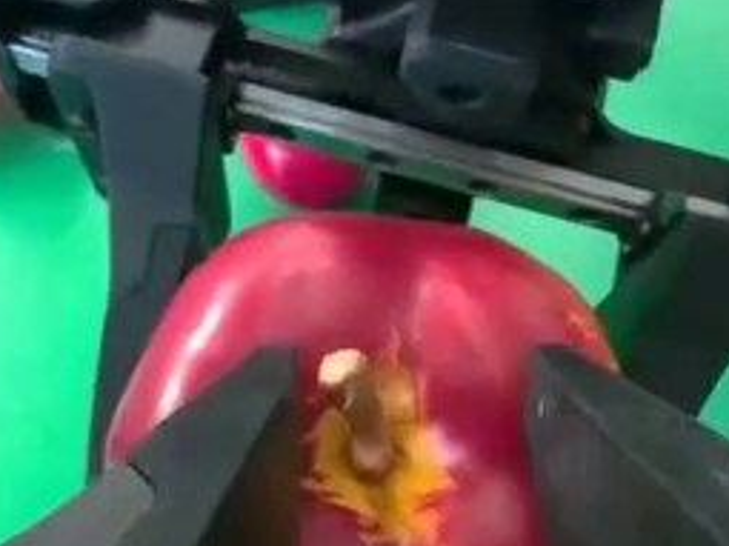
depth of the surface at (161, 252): 15.5 centimeters
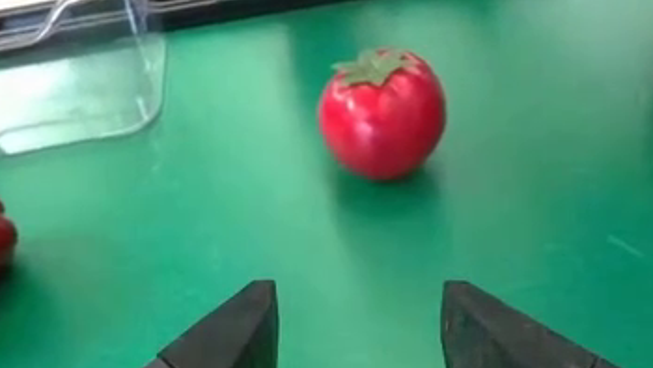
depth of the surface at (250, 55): 46.9 centimeters
